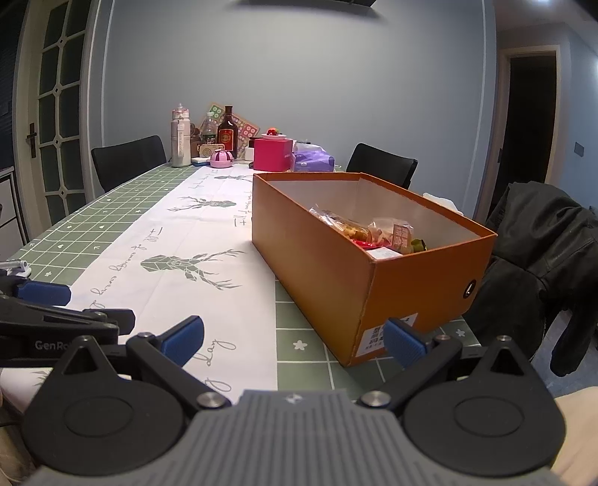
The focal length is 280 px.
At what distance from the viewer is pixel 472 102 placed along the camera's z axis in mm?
1120

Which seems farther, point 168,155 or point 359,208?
point 168,155

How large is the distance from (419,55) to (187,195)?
1260 mm

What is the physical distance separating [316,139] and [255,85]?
1.250 ft

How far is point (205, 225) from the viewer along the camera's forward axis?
1.669 ft

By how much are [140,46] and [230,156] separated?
33.08 inches

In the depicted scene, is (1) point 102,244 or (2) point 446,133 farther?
(2) point 446,133

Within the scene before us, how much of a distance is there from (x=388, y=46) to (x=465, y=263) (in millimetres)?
1273

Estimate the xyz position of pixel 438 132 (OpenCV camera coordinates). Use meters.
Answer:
(0.735, -0.617, 1.206)

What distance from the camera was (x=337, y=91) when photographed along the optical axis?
3.680 ft

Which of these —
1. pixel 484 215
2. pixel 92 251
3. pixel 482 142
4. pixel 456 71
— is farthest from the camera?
pixel 484 215

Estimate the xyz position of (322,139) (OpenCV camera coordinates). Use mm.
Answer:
(126, -524, 1225)

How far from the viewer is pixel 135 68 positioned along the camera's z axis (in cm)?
99.7

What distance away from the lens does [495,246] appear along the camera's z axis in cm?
59.1

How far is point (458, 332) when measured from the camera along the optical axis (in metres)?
0.28

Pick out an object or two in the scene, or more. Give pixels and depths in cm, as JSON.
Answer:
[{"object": "long open-topped box", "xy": [374, 269], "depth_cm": 19.1}]

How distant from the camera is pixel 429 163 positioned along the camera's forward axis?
50.55 inches

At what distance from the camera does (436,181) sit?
4.356 feet
